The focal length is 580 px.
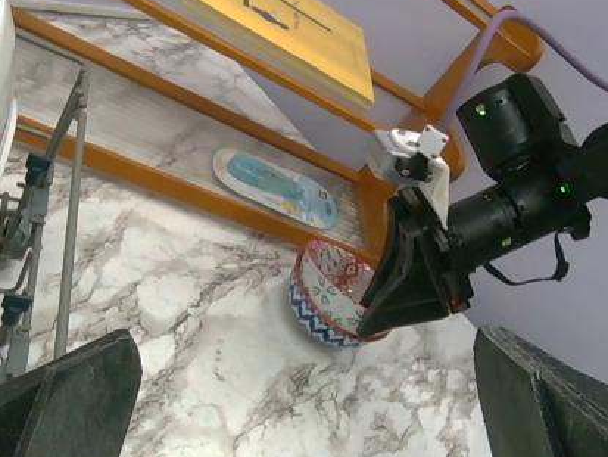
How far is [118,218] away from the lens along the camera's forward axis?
21.00 inches

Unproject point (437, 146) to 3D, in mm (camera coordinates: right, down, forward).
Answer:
(95, -57, 409)

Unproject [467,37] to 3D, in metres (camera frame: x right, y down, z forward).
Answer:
(0.202, -0.234, 0.717)

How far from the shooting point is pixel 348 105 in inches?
24.17

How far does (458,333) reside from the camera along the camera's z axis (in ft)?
2.41

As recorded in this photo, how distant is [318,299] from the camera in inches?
21.10

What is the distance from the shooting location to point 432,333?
699mm

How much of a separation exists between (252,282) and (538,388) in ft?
1.59

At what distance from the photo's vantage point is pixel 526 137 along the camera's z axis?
1.473 feet

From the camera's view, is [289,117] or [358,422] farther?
[289,117]

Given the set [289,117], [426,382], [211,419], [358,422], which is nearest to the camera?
[211,419]

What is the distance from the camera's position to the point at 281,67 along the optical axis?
0.57 m

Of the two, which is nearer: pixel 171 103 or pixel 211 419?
pixel 211 419

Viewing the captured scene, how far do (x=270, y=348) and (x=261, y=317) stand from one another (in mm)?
34

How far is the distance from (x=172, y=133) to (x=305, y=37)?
18.3 cm

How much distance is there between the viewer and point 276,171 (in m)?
0.68

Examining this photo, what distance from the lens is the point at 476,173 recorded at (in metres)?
0.77

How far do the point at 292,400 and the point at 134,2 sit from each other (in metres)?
0.36

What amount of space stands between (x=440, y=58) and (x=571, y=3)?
162 millimetres

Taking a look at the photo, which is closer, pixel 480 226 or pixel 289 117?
pixel 480 226

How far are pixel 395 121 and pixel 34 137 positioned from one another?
0.42m

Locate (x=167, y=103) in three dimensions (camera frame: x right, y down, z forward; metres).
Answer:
(-0.160, -0.145, 0.696)

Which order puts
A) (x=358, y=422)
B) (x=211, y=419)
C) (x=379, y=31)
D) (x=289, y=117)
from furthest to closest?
(x=289, y=117)
(x=379, y=31)
(x=358, y=422)
(x=211, y=419)
